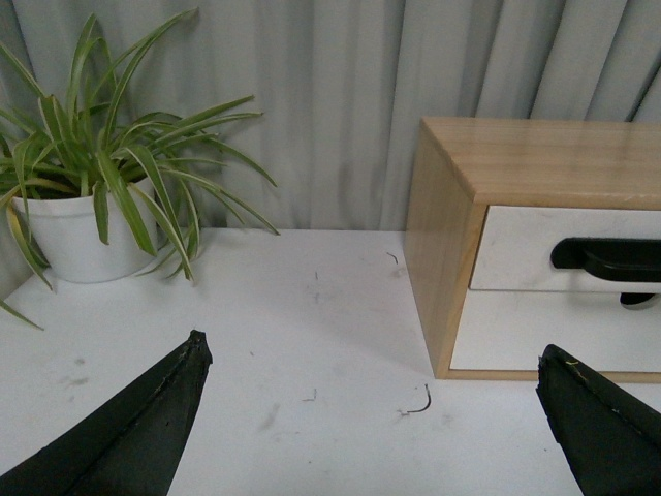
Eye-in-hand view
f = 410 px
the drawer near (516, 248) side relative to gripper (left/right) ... right
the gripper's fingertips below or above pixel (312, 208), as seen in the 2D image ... below
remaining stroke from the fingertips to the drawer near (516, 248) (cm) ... 21.7
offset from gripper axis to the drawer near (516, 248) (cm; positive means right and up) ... (14.5, -9.6)
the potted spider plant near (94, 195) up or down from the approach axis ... down
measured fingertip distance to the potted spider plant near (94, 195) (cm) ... 42.6
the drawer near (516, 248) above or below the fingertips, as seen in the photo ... above
